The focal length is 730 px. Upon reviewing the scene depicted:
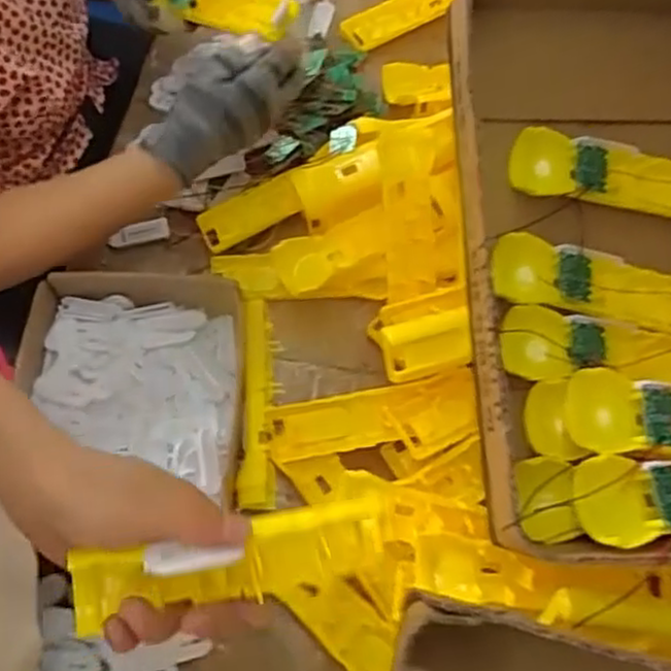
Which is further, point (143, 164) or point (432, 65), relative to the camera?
point (432, 65)

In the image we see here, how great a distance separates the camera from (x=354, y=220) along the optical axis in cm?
64.2

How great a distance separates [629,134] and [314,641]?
0.453 meters

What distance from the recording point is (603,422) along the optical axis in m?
0.517

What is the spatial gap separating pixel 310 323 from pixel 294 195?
0.114m

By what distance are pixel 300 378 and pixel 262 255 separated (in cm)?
11.4

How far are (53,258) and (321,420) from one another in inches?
9.86

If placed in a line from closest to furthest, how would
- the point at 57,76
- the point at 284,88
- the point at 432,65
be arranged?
the point at 284,88
the point at 57,76
the point at 432,65

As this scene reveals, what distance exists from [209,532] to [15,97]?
41.0 cm

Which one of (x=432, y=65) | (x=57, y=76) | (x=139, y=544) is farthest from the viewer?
(x=432, y=65)

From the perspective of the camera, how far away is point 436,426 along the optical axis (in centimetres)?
58.9

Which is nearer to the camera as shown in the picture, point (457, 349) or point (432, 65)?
point (457, 349)

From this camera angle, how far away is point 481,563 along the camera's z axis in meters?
0.557

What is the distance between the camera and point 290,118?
26.97 inches

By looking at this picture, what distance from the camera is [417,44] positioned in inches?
29.27

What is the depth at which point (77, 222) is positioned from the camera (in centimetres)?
54.5

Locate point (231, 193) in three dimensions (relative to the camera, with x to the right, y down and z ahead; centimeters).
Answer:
(-9.8, -13.4, 67.4)

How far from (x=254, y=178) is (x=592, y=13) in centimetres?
31.6

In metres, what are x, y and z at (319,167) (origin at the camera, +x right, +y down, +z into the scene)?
(-0.015, -0.150, 0.642)

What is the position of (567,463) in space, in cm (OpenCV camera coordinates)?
(14.7, 7.9, 52.4)

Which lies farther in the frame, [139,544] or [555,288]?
[555,288]

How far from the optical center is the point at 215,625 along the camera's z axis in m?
0.580

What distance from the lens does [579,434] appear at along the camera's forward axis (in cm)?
52.0
